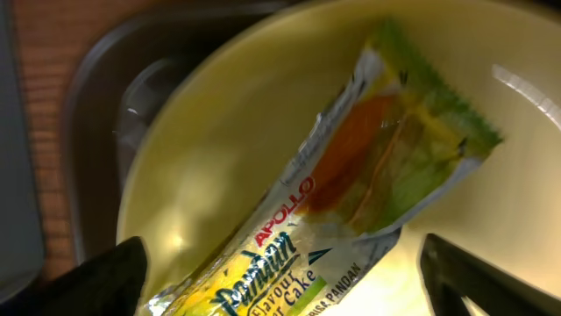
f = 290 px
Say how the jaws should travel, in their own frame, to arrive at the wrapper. 40 mm to the right / 37 mm up / 16 mm forward
